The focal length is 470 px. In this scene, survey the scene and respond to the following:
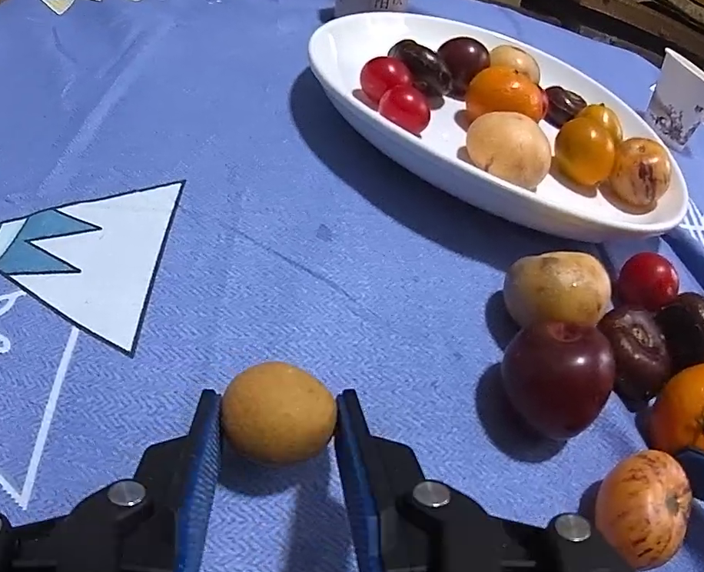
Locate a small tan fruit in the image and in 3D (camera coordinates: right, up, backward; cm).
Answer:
(278, 413), at (-1.6, -2.9, -10.4)

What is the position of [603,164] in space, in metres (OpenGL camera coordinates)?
(0.147, 0.068, -0.238)

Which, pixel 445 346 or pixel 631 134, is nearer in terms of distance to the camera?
pixel 445 346

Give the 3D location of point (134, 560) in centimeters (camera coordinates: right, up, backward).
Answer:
(-3.3, -4.4, -6.0)

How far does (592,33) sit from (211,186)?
1.440 meters

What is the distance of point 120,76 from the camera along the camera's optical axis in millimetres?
259

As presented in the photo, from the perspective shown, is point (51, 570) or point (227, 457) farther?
point (227, 457)

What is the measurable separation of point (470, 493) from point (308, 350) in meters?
0.072

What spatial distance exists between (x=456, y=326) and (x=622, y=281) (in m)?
0.098

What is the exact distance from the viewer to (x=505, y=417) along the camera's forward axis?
156mm

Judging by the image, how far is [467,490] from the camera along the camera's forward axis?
13.5 cm

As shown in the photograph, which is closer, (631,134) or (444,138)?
(444,138)

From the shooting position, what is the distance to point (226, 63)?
29.0cm

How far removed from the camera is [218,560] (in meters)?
0.108

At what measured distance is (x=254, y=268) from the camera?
0.176 metres

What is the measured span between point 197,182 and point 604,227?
18.4 centimetres

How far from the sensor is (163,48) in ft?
0.968

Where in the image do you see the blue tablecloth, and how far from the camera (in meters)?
(207,128), 0.232 meters

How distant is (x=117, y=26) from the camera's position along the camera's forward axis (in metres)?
0.317
